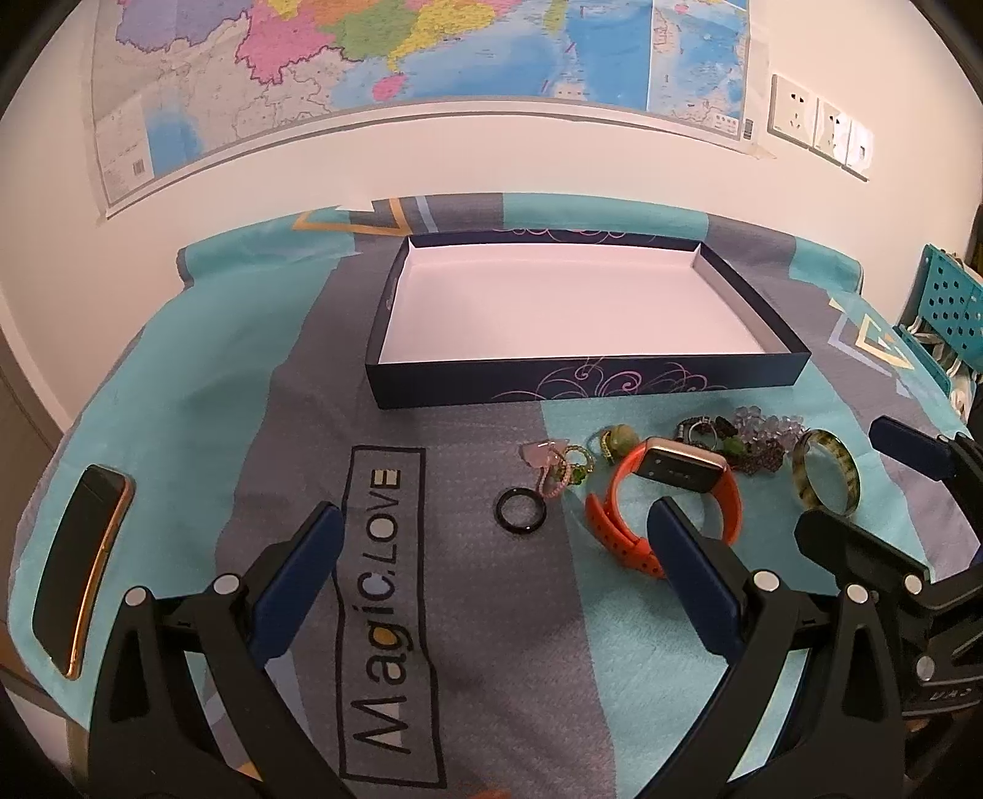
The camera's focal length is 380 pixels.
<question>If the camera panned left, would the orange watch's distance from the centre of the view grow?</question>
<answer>yes</answer>
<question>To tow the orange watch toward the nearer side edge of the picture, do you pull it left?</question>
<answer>no</answer>
